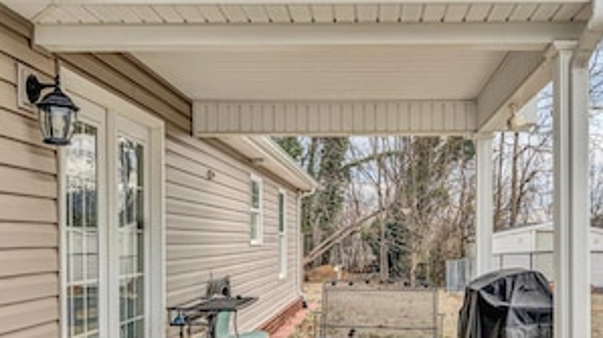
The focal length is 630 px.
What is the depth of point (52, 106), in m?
2.945
